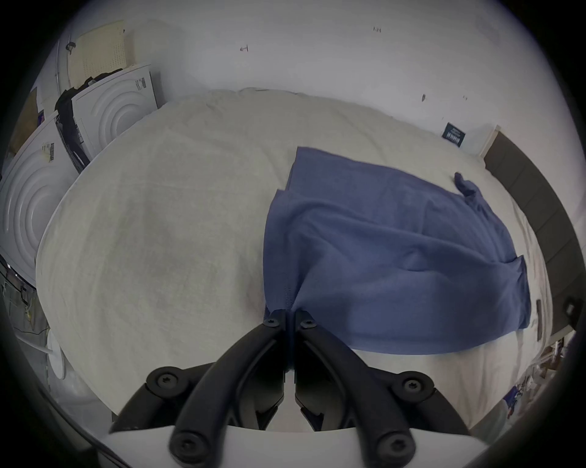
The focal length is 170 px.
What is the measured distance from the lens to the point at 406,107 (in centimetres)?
63.5

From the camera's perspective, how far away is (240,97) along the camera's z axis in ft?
1.77

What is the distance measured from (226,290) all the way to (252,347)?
0.10m

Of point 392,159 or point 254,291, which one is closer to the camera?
point 254,291

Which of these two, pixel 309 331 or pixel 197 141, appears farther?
pixel 197 141

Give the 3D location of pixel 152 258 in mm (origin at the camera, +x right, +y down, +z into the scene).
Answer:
(-166, 28, 160)

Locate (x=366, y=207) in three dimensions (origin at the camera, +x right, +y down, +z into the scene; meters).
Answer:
(0.099, -0.036, 0.220)

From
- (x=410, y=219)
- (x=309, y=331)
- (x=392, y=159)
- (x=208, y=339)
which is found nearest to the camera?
(x=309, y=331)

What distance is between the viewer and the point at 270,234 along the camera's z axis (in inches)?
7.08

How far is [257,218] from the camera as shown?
0.20m

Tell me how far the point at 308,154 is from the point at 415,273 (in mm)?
248

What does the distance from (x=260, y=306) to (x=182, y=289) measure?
0.08 metres

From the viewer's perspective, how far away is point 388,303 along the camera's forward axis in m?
0.16

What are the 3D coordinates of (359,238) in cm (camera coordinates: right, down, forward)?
(7.4, 0.4, 18.7)

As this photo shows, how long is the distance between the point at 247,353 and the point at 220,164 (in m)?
0.27

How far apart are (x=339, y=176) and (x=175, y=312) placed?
0.28 meters

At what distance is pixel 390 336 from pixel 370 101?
3.328ft

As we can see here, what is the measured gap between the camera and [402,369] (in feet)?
0.39

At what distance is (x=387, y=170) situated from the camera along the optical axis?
0.28 meters

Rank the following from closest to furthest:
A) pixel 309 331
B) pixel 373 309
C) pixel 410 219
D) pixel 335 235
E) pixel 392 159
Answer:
pixel 309 331
pixel 373 309
pixel 335 235
pixel 410 219
pixel 392 159

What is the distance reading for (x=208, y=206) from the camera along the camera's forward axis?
206mm

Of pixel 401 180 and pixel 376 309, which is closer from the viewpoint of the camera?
pixel 376 309

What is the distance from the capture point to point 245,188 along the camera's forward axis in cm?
22.7
